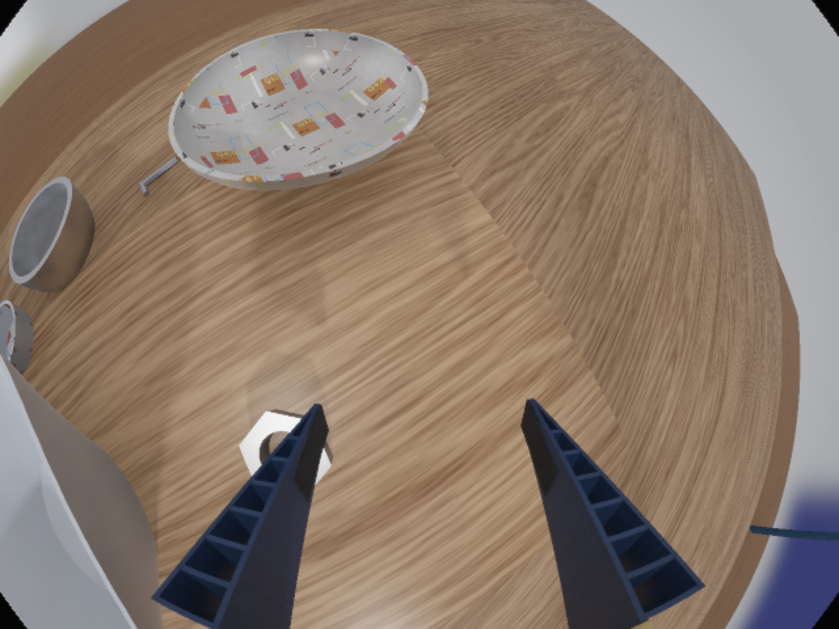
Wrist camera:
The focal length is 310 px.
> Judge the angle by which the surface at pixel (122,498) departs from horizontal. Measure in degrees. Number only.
60
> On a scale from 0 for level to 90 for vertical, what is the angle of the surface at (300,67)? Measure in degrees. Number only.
35
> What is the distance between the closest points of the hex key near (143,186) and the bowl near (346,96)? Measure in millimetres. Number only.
31
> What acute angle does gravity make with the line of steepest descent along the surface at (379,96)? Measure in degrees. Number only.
56
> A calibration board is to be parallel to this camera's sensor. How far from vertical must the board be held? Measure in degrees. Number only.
71
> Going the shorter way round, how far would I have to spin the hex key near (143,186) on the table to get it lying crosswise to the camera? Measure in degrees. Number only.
43
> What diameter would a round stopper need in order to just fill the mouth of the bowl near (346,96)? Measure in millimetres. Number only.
161
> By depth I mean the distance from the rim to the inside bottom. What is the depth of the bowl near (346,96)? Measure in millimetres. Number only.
38
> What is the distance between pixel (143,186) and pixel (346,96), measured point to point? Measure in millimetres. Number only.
166
